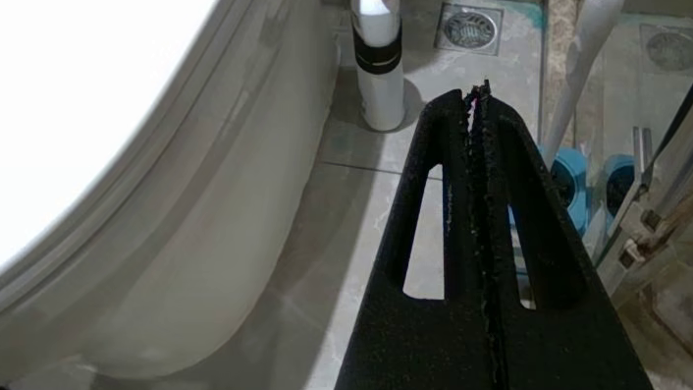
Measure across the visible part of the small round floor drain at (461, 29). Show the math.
True size ≈ 8.0 cm
Endpoints: (443, 29), (495, 29)
Size in the image = 495 − 443 = 52 px
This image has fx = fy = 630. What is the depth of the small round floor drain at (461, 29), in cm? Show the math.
Depth = focal length × true size ÷ size in the image = 630 × 8.0 ÷ 52 = 96.9 cm
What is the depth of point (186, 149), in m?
0.41
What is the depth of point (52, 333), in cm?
38.0
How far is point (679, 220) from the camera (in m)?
0.43
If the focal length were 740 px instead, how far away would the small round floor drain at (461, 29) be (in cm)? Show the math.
Depth = focal length × true size ÷ size in the image = 740 × 8.0 ÷ 52 = 113.8 cm
